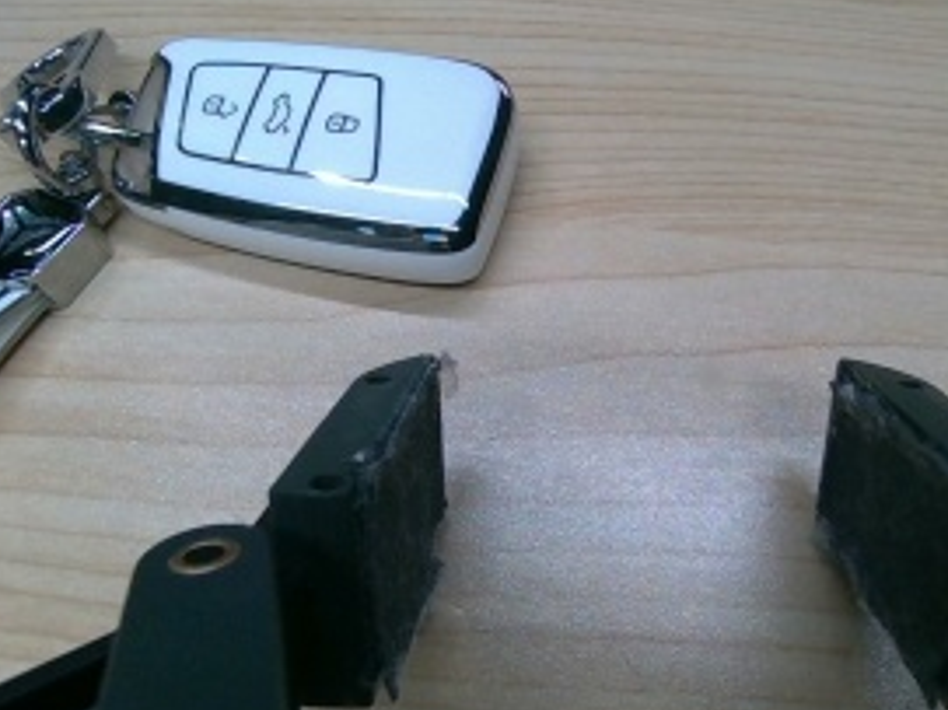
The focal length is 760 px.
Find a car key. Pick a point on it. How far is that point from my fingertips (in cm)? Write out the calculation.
Where the fingertips would meet: at (632, 435), depth ≈ 11.2 cm
Car key: at (313, 155), depth ≈ 12.0 cm
Ahead = object depth - fingertip depth = 12.0 - 11.2 = 0.8 cm
Right of the fingertips ≈ -5.0 cm
Down from the fingertips ≈ -4.4 cm
Straight-line distance = sqrt(ahead^2 + right^2 + down^2) = sqrt(0.8^2 + (-5.0)^2 + (-4.4)^2) = 6.7 cm
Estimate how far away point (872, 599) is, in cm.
8.2
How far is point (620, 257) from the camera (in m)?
0.131
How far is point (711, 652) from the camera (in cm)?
9.9
